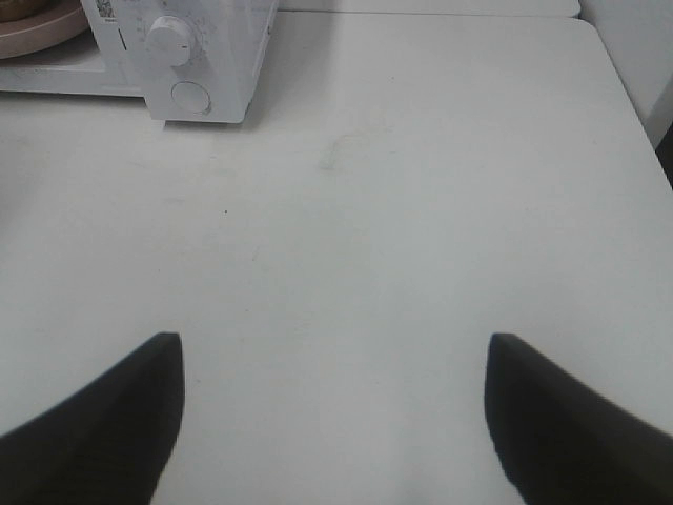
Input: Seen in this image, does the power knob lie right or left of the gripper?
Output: left
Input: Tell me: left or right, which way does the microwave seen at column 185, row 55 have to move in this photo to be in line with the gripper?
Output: right
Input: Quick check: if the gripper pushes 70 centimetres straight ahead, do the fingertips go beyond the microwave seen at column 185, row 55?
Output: yep
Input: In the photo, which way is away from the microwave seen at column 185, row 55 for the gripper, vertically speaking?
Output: down
